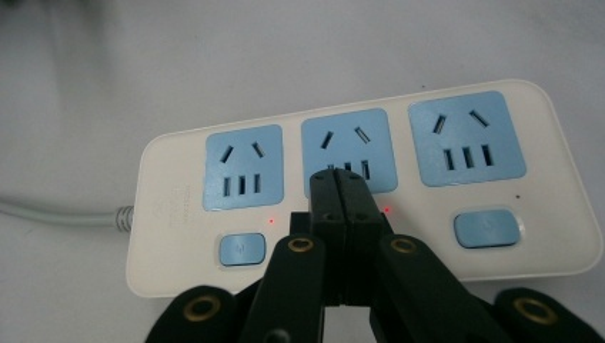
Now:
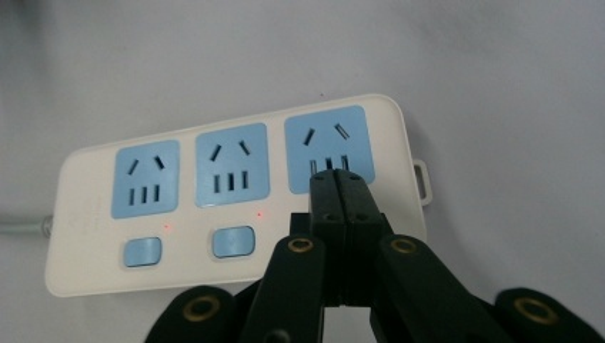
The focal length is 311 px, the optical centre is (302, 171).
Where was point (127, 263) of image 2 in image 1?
[224, 262]
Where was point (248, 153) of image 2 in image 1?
[367, 141]
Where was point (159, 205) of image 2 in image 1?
[260, 196]
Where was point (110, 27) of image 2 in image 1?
[179, 17]
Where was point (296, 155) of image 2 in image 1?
[425, 143]
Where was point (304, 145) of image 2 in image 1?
[434, 133]
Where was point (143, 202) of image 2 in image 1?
[241, 193]
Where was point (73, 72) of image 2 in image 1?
[140, 61]
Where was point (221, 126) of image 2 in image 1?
[331, 111]
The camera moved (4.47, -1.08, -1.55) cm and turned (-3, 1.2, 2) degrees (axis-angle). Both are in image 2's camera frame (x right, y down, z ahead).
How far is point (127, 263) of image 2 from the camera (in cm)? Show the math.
Match in image 1: (224, 262)
Lens distortion: small
With the camera's turn undone = (224, 262) rotated by (3, -1.2, -2) degrees = (221, 248)
Shift in x = 221 - 127 = 94 px
Pixels from centre = 221 - 302 = -81 px
Depth = (focal length * move right - pixels from centre * move ahead) / shift = (311 * 4.47 - (-81) * (-1.55)) / 94 = (1390.17 - 125.55) / 94 = 1264.62 / 94 = 13.5 cm
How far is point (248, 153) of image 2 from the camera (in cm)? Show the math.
Match in image 1: (367, 141)
Lens distortion: small
With the camera's turn undone = (367, 141) rotated by (3, -1.2, -2) degrees = (359, 122)
Shift in x = 359 - 248 = 111 px
Pixels from centre = 359 - 302 = 57 px
Depth = (focal length * move right - pixels from centre * move ahead) / shift = (311 * 4.47 - 57 * (-1.55)) / 111 = (1390.17 - (-88.35)) / 111 = 1478.52 / 111 = 13.3 cm
